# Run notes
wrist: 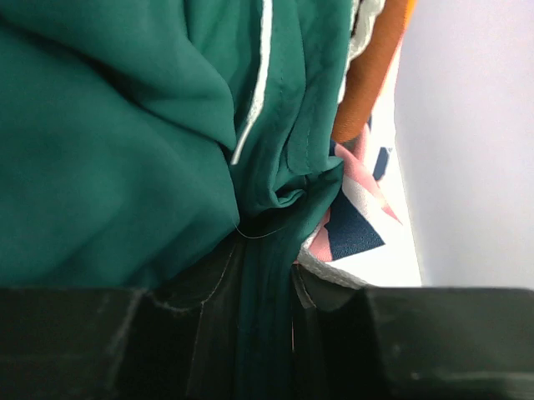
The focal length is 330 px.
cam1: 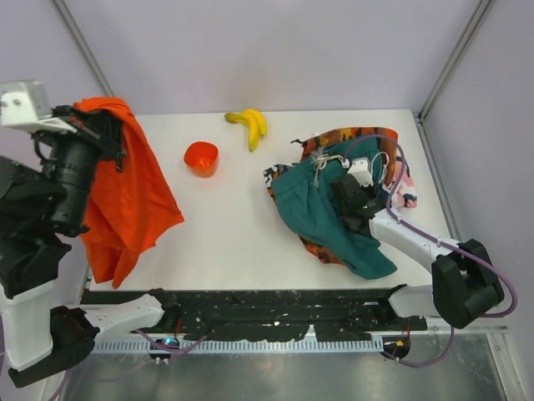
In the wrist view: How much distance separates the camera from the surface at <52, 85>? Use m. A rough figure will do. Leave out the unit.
0.08
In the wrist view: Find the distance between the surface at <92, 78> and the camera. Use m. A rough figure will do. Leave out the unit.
0.09
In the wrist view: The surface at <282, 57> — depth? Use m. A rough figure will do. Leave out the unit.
0.10
